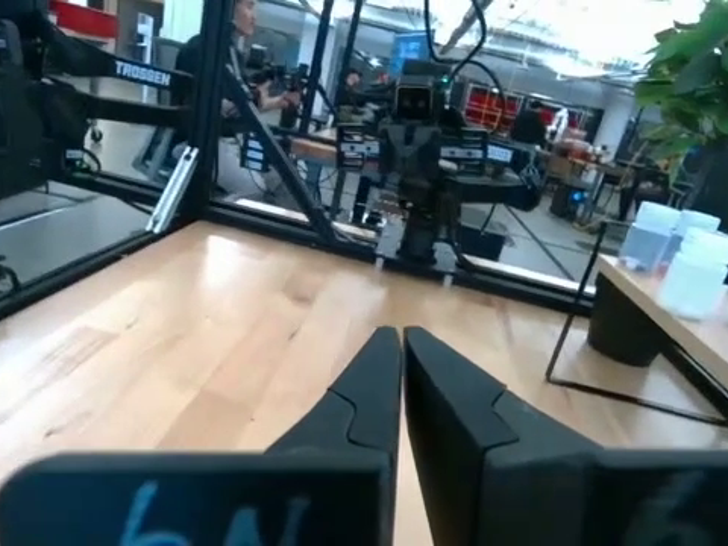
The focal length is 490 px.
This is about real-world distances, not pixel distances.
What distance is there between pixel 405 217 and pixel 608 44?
3.49 metres

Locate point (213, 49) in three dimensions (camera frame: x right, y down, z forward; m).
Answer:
(-0.222, -0.329, 0.714)

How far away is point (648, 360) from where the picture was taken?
627 mm

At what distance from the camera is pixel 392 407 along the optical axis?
70 mm

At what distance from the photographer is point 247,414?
37.3 centimetres

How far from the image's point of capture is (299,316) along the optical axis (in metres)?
0.55

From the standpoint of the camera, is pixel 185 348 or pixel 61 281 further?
pixel 61 281

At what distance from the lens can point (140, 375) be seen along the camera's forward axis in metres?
0.39

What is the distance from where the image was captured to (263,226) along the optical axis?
795mm

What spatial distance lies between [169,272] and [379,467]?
0.59 meters

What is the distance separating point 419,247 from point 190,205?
0.37 metres

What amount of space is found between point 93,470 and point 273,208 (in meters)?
0.87

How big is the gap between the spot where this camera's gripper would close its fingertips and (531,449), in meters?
0.05

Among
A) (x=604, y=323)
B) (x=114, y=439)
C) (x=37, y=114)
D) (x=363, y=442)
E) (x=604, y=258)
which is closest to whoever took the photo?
(x=363, y=442)

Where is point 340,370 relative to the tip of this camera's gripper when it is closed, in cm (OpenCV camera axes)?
(-3.2, 7.4, 35.2)

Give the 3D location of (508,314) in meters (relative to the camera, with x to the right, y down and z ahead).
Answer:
(0.206, 0.059, 0.701)

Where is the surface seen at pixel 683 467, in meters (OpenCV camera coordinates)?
(0.023, 0.014, 0.035)

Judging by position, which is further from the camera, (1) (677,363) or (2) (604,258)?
(1) (677,363)

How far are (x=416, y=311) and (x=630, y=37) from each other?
12.037 feet

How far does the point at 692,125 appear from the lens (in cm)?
53.1

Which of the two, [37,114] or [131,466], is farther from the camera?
[37,114]

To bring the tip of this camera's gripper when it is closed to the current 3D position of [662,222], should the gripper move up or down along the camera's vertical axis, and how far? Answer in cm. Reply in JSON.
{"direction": "up", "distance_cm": 6.3}

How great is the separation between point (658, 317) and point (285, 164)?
559 mm

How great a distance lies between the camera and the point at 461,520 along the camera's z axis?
0.07 meters

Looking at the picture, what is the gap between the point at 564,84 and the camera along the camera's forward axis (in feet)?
11.82

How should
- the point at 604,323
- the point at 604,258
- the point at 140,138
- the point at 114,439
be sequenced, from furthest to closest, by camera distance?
the point at 140,138
the point at 604,323
the point at 604,258
the point at 114,439

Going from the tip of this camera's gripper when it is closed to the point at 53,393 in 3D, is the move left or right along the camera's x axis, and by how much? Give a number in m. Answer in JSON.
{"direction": "left", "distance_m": 0.230}
